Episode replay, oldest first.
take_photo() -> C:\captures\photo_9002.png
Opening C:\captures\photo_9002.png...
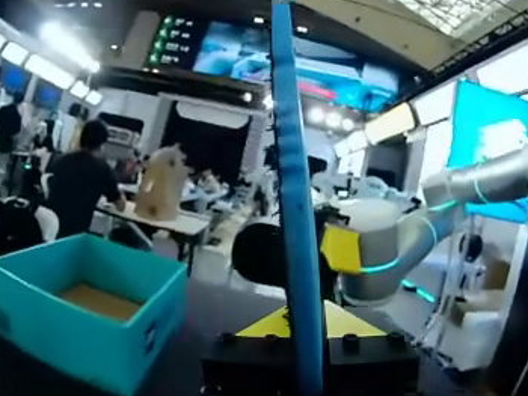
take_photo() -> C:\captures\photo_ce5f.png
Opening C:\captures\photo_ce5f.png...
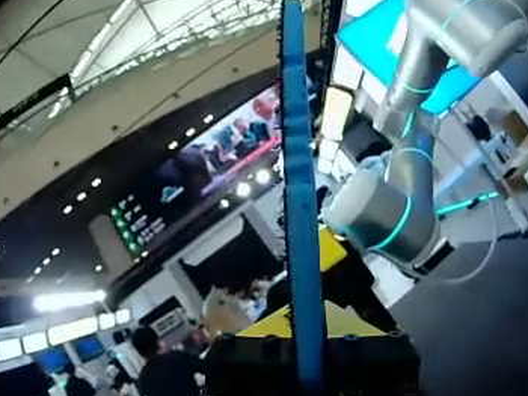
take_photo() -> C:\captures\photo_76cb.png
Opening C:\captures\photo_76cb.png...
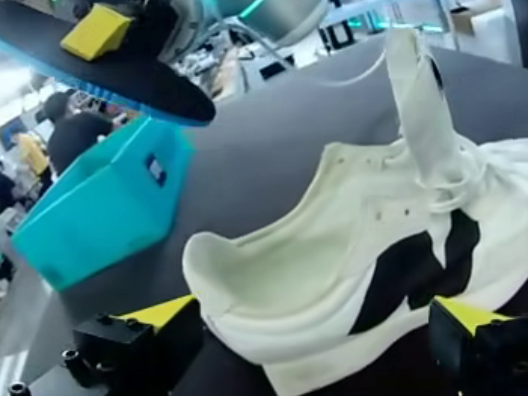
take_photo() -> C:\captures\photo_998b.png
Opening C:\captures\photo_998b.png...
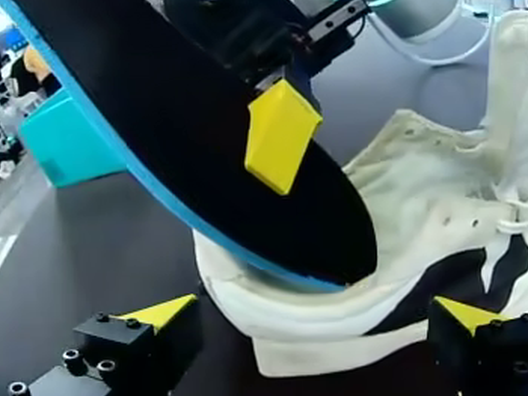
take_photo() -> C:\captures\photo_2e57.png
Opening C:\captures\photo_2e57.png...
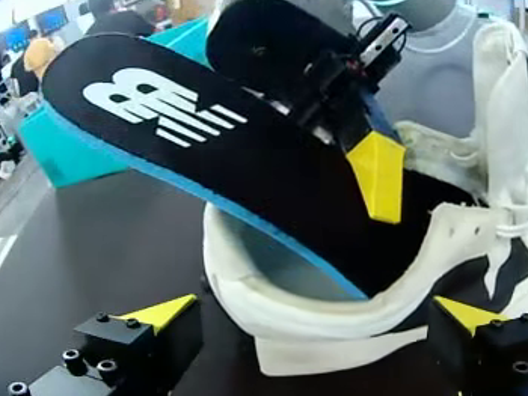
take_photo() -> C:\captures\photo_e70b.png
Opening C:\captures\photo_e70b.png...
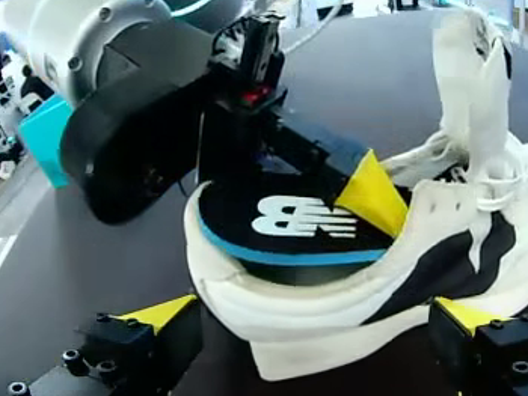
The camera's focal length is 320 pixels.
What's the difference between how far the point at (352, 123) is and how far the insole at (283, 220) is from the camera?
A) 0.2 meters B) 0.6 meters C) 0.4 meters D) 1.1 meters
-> A)
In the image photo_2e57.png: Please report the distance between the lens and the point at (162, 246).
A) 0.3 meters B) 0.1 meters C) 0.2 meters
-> A)
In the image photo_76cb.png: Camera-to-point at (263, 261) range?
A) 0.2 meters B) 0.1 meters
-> A)
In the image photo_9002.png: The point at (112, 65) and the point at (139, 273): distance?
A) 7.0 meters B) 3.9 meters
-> A)
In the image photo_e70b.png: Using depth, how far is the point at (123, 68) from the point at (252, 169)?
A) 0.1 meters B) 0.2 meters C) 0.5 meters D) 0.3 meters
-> A)
